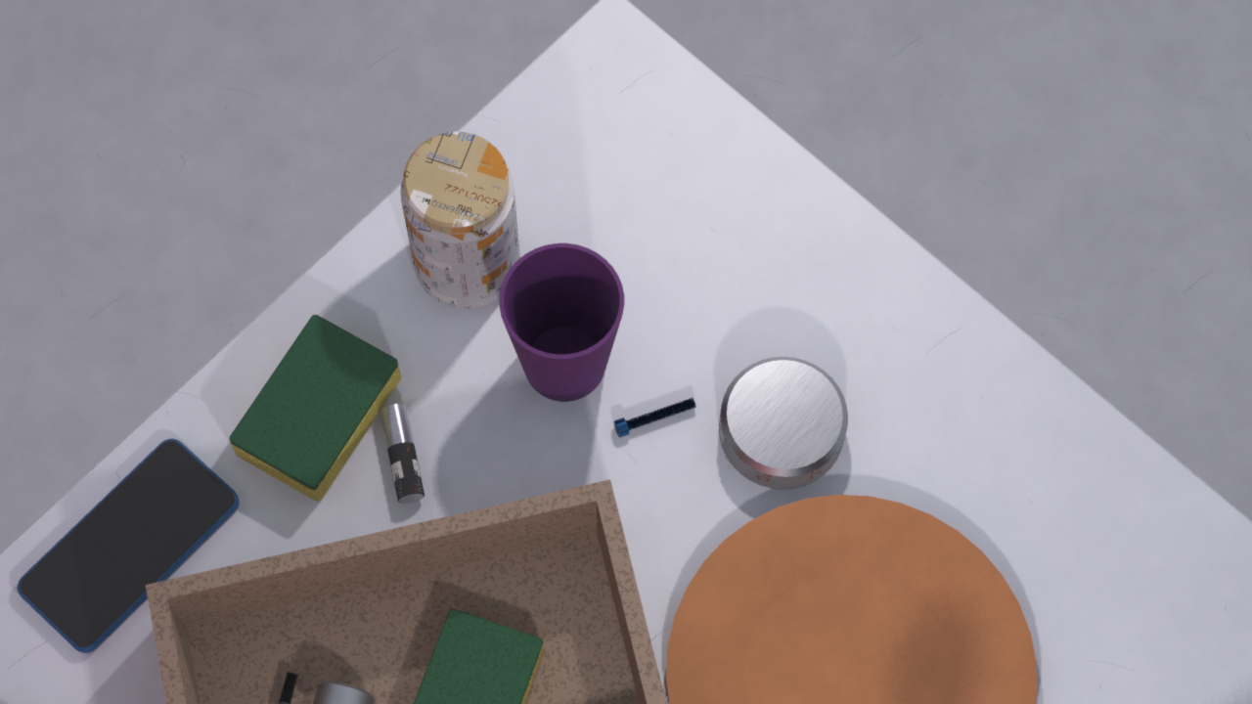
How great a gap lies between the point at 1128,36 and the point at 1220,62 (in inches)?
3.75

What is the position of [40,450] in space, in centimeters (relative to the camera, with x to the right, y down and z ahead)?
(-55.3, 9.3, 227.8)

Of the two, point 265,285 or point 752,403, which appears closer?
point 752,403

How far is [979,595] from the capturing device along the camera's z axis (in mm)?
1578

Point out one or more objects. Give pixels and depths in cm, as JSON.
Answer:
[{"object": "can", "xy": [782, 422], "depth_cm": 159.7}, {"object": "jar", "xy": [460, 218], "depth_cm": 153.7}]

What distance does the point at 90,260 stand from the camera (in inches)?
92.48

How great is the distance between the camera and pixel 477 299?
164.4 cm

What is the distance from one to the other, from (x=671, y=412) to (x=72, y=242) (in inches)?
36.90

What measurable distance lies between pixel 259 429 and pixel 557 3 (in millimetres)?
966

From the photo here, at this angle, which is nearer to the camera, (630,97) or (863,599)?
(863,599)

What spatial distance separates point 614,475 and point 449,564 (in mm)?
127

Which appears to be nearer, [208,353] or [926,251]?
[926,251]

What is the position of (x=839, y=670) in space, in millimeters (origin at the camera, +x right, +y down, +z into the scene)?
(139, 207, 1568)

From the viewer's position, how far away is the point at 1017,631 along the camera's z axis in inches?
61.71

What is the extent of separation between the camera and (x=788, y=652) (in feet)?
5.16

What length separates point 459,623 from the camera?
155.4 centimetres

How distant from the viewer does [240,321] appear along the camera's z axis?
7.634 ft

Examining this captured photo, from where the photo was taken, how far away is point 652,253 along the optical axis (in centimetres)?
167.9
